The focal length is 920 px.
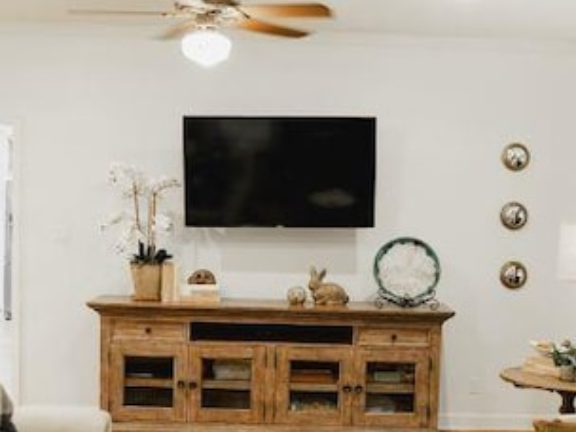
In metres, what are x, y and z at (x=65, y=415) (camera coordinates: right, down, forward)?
(-0.79, 0.71, 3.27)

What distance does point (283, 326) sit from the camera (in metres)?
5.61

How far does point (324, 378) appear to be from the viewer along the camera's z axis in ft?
18.0

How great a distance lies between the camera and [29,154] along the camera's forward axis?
601 cm

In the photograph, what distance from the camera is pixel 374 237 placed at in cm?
598

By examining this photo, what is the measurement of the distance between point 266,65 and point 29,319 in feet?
7.34

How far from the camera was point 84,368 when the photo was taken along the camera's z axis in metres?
6.01

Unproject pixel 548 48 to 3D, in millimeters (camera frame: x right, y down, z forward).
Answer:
(1694, -1087, 6004)

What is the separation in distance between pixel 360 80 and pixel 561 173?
145 cm

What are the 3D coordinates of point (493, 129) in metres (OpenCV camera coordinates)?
(1.34, -0.56, 6.02)

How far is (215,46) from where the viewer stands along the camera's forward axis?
395 centimetres

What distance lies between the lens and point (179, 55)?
5.98 metres

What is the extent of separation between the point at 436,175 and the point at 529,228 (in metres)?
0.71

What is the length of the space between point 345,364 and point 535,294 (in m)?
1.45

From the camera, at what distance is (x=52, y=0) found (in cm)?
533

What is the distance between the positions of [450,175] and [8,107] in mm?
2855

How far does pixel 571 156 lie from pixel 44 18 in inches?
136

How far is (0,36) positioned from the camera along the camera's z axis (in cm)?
601
